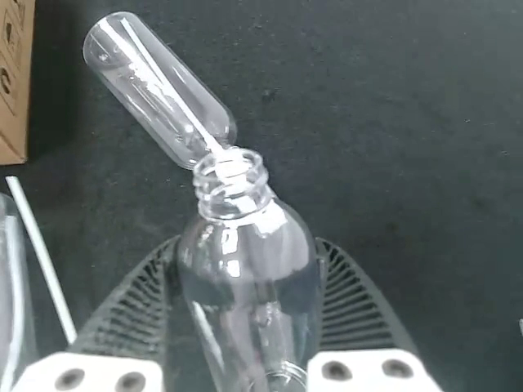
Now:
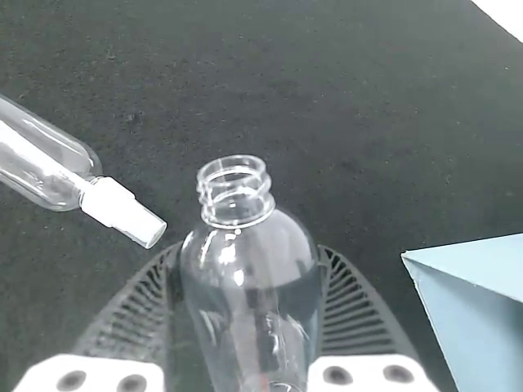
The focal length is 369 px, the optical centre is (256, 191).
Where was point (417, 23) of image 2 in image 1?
out of view
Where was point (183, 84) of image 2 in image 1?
[324, 72]
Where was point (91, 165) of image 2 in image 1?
[226, 131]
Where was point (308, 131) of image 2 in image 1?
[444, 155]
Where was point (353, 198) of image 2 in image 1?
[478, 240]
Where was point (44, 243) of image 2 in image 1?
[163, 195]
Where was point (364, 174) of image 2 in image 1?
[496, 218]
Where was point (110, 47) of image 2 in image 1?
[259, 16]
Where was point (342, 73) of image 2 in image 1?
[492, 102]
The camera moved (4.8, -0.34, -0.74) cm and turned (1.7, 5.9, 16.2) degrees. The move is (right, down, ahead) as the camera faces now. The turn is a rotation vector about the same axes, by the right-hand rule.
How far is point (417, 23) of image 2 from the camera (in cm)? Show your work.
In image 1: out of view, so can't triangulate
Depth by eye ≈ 31.0 cm
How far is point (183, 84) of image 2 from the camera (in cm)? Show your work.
In image 1: (324, 72)
Lens distortion: small
With the camera's turn undone = (324, 72) rotated by (-1.7, -5.9, -16.2) degrees = (252, 76)
Shift in x = 252 - 183 = 69 px
Pixels from centre = 252 - 256 = -4 px
Depth = (focal length · move right - pixels from centre · move ahead) / shift = (369 · 4.8 - (-4) · (-0.74)) / 69 = (1771.2 - 2.96) / 69 = 1768.24 / 69 = 25.6 cm
